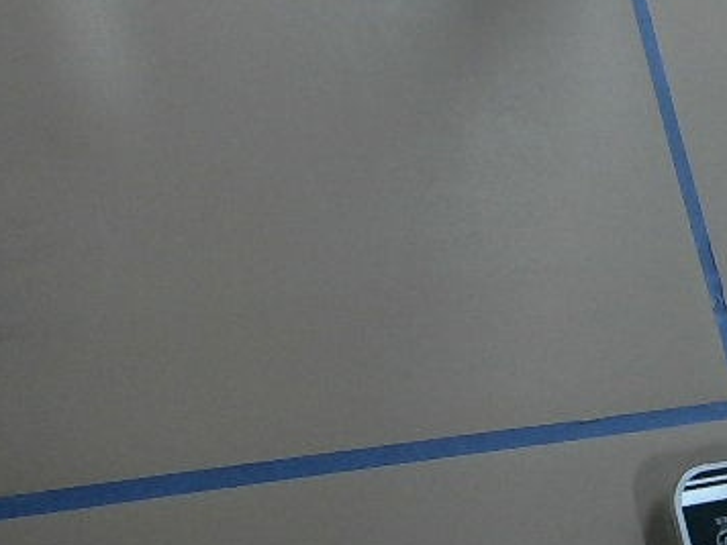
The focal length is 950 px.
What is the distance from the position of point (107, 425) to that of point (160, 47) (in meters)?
0.197

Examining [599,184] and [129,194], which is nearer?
[129,194]

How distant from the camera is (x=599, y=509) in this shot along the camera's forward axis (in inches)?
18.64

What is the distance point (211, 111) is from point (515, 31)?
0.606ft

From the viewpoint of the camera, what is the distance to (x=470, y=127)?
1.722 feet

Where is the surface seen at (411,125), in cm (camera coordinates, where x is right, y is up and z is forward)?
(2.6, 8.0, 51.7)

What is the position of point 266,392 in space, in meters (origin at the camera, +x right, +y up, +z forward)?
(-0.046, -0.058, 0.454)

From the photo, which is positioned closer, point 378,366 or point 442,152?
point 378,366

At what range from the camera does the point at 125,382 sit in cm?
44.1

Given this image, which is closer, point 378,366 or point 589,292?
point 378,366

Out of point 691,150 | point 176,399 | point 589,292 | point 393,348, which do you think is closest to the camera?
point 176,399

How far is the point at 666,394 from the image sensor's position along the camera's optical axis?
0.502 metres

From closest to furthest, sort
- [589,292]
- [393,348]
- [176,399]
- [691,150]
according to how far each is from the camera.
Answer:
[176,399], [393,348], [589,292], [691,150]

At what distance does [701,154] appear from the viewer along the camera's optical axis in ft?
1.821

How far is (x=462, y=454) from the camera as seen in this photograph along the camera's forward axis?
1.533ft

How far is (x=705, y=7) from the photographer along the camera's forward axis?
0.589 meters

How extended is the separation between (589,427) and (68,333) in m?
0.262

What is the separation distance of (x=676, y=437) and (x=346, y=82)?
258 millimetres

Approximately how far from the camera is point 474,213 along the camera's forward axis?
0.509 m

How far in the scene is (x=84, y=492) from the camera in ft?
1.386

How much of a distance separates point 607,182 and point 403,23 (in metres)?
0.145

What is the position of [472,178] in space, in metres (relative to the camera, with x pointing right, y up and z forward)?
(0.059, 0.051, 0.515)

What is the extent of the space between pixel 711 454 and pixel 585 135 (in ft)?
0.619
